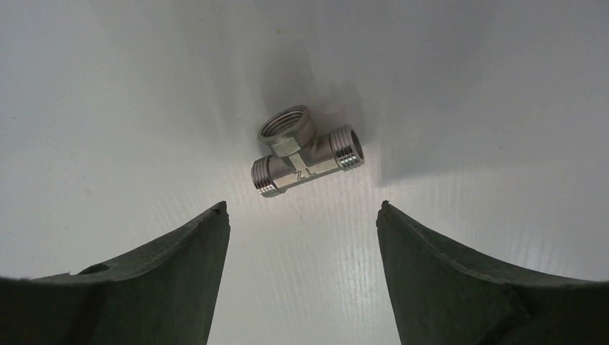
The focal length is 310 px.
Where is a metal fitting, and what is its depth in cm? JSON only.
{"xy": [307, 152], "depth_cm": 13.7}
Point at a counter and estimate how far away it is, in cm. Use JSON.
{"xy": [108, 108], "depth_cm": 16.1}
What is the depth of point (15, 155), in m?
0.19
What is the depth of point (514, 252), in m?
0.17
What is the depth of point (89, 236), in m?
0.21
